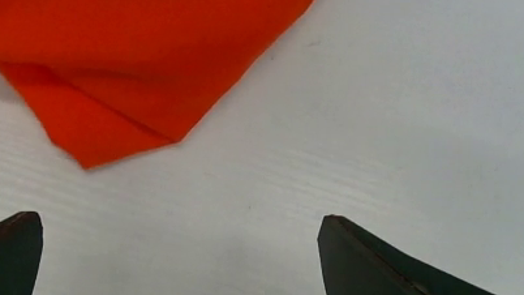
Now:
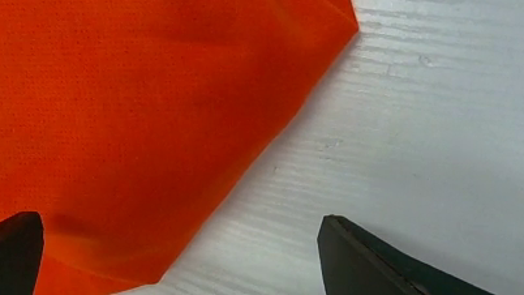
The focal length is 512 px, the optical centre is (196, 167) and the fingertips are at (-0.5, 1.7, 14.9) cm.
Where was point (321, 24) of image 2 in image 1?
out of view
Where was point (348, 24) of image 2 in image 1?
out of view
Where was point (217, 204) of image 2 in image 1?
[239, 76]
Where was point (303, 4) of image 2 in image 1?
out of view
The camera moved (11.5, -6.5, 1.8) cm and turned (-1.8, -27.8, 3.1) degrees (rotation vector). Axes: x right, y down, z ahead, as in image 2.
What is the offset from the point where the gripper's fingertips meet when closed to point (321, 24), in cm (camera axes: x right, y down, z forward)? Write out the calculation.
Same point in image 1: out of view, so can't triangulate
Depth ≈ 15.5 cm
Right of the camera = (x - centre x) · depth / focal length = (321 - 196) · 15.5 / 512 = 3.8 cm
Down from the camera = (y - centre y) · depth / focal length = (24 - 167) · 15.5 / 512 = -4.3 cm
Offset = (right, down, depth) - fingertips = (3.8, -4.3, 15.5) - (-0.5, 1.7, 14.9) = (4.3, -6.0, 0.6) cm
Between the fingers? no
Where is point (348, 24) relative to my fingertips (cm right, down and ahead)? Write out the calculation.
Same point in image 1: out of view, so can't triangulate
Depth ≈ 15.8 cm
Right of the camera = (x - centre x) · depth / focal length = (348 - 196) · 15.8 / 512 = 4.7 cm
Down from the camera = (y - centre y) · depth / focal length = (24 - 167) · 15.8 / 512 = -4.4 cm
Offset = (right, down, depth) - fingertips = (4.7, -4.4, 15.8) - (-0.5, 1.7, 14.9) = (5.2, -6.1, 0.9) cm
Between the fingers? no
